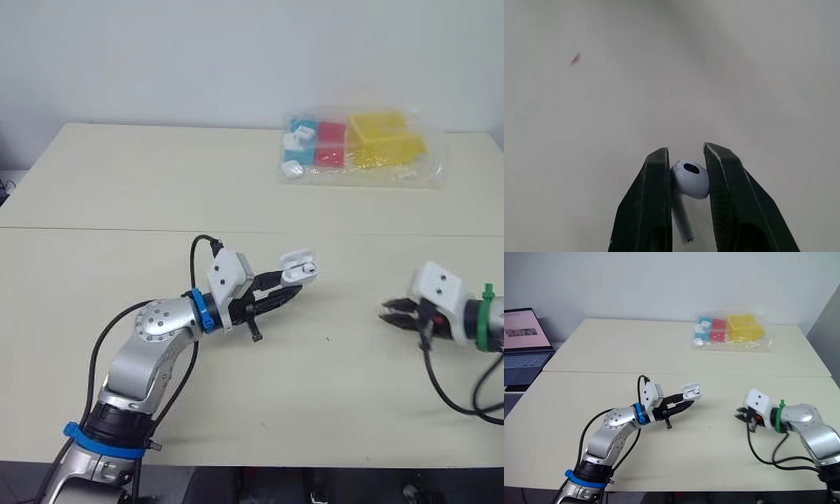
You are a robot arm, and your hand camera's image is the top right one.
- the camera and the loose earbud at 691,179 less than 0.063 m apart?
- no
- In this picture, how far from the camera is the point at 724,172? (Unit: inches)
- 2.9 in
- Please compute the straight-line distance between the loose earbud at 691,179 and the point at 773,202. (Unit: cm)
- 2.8 cm
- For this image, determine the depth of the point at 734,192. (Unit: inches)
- 2.6 in
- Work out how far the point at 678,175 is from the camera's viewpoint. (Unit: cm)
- 8.3 cm
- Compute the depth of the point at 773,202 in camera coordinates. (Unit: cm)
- 6.6 cm
